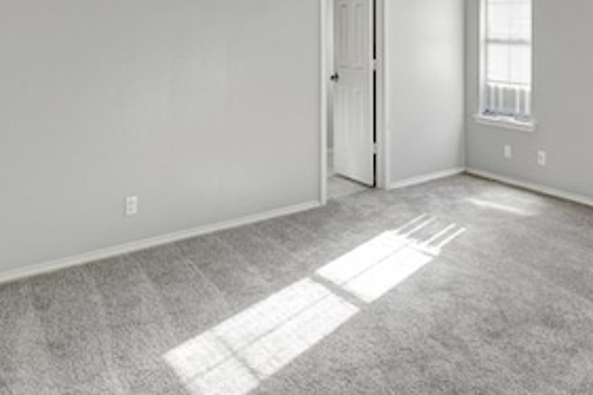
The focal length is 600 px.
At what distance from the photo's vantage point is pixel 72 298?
11.9 ft

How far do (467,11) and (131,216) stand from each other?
140 inches

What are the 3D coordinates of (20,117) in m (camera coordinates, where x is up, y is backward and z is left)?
(0.49, -3.75, 1.56)

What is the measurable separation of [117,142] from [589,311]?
2997 mm

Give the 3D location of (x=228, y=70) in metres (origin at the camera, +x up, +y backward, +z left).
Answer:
(0.92, -4.39, 0.47)

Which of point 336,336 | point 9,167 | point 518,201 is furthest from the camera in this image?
point 518,201

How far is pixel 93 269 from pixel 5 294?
1.56ft

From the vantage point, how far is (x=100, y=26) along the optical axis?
152 inches

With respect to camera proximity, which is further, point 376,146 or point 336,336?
point 376,146

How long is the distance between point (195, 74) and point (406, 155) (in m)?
2.17

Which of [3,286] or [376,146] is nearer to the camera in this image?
[3,286]

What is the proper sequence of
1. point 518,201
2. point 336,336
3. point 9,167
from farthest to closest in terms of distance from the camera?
point 518,201, point 9,167, point 336,336

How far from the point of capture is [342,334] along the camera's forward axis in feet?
9.97

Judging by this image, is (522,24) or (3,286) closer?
(3,286)

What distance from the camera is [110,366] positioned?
2.92 metres

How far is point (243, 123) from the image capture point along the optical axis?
14.9ft

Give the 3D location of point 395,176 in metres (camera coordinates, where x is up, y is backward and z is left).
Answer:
(0.20, -5.49, -0.93)

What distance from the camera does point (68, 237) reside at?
4.06 m

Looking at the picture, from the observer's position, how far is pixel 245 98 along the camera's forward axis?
450 cm

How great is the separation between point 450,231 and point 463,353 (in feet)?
5.51

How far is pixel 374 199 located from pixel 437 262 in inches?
56.2

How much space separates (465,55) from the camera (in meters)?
5.67

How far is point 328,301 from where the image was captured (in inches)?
134
